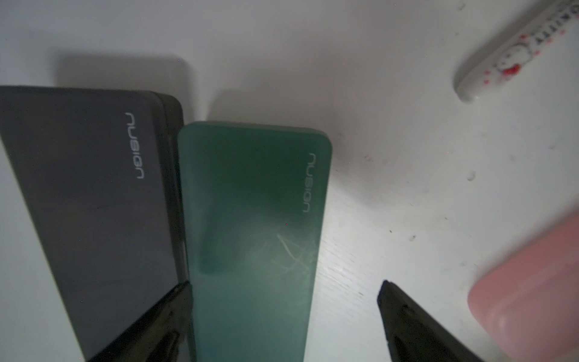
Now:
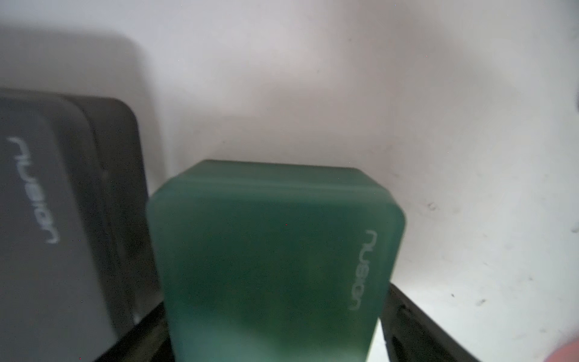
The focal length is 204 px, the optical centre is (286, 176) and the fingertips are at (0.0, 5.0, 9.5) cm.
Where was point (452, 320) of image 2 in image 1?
[393, 253]
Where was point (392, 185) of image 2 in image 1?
[338, 142]
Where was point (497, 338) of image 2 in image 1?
[429, 270]
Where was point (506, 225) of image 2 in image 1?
[420, 174]
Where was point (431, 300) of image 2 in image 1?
[375, 235]
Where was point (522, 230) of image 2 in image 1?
[432, 178]
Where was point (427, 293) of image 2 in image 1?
[371, 229]
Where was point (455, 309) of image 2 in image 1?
[394, 244]
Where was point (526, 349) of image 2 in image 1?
[453, 281]
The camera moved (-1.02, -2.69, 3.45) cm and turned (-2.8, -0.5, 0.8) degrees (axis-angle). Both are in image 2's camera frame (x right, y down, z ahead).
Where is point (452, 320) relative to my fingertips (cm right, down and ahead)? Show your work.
Match in image 1: (393, 253)
Lens distortion: small
Corrected for the turn = (393, 253) rotated by (2.8, 0.5, -0.8) degrees = (394, 241)
Shift in y = 241 - 320 = -79 px
Pixels from centre = 241 - 176 = 65 px
Depth = (focal length * move down - pixels from centre * move ahead) / shift = (204 * (-2.69) - 65 * 3.45) / (-79) = (-548.76 - 224.25) / (-79) = -773.01 / (-79) = 9.8 cm
Right of the camera ≈ 8.0 cm
Down from the camera ≈ 6.5 cm
From the fingertips = (right, down, depth) - fingertips = (8.0, 6.5, 9.8) - (0.0, 5.0, 9.5) = (8.0, 1.5, 0.3) cm
Between the fingers? no
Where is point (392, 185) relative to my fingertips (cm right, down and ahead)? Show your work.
Match in image 1: (338, 142)
Lens distortion: small
Corrected for the turn = (338, 142) rotated by (2.8, 0.5, -0.8) degrees = (340, 131)
Shift in y = 131 - 185 = -54 px
Pixels from centre = 131 - 176 = -45 px
Depth = (focal length * move down - pixels from centre * move ahead) / shift = (204 * (-2.69) - (-45) * 3.45) / (-54) = (-548.76 - (-155.25)) / (-54) = -393.51 / (-54) = 7.3 cm
Right of the camera = (x - centre x) * depth / focal length = (392 - 286) * 7.3 / 204 = 3.8 cm
Down from the camera = (y - centre y) * depth / focal length = (185 - 176) * 7.3 / 204 = 0.3 cm
From the fingertips = (right, down, depth) - fingertips = (3.8, 0.3, 7.3) - (0.0, 5.0, 9.5) = (3.8, -4.7, -2.2) cm
Between the fingers? no
